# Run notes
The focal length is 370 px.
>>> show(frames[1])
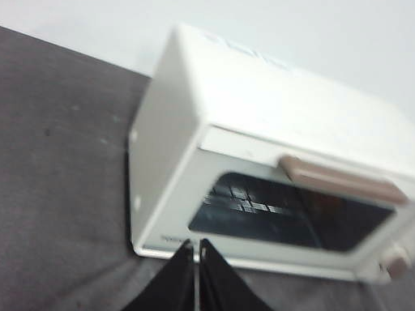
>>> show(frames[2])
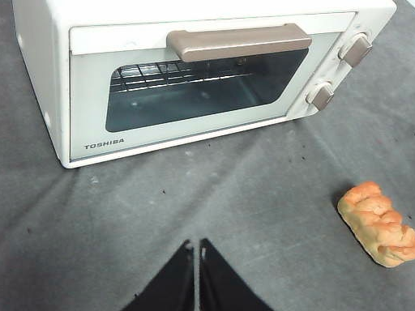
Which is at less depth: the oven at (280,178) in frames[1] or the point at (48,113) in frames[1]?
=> the oven at (280,178) in frames[1]
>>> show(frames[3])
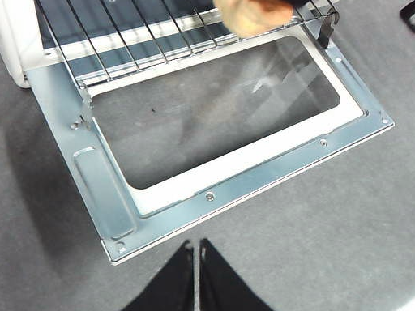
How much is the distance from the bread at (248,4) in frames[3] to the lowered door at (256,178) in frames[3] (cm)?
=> 12.9 cm
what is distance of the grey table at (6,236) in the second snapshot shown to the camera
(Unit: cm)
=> 34.4 cm
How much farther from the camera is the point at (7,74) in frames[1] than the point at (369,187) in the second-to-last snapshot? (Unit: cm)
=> 9.2 cm
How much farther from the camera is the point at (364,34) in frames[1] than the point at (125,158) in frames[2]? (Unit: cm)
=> 29.3 cm
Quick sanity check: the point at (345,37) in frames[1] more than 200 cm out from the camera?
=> no
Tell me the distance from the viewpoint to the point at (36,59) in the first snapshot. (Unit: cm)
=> 62.8 cm
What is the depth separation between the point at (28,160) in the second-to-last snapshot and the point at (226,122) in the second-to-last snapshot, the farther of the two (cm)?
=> 6.0 cm
